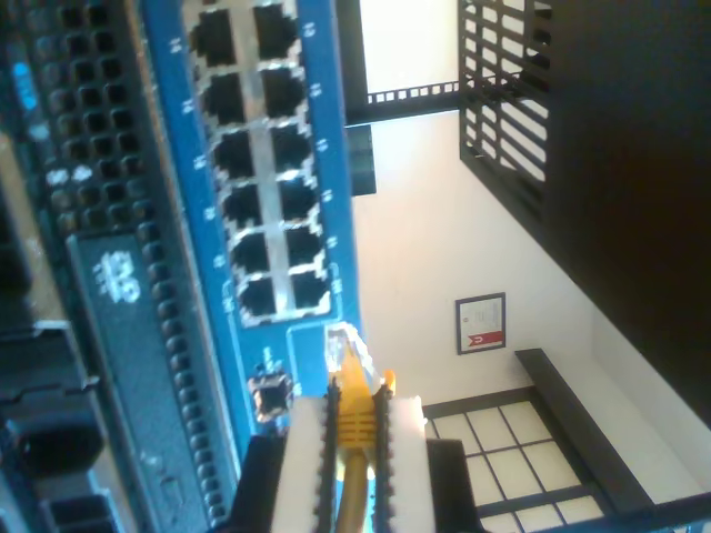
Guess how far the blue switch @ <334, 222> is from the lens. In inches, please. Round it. About 7 inches
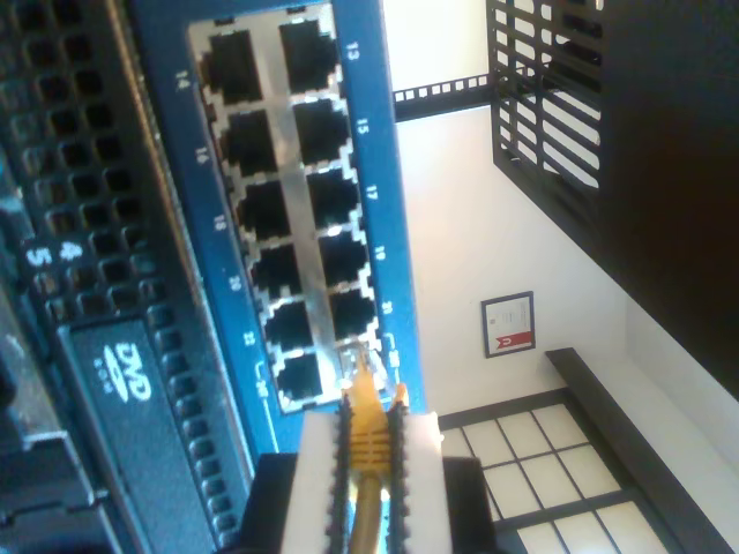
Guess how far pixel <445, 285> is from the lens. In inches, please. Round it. About 134 inches
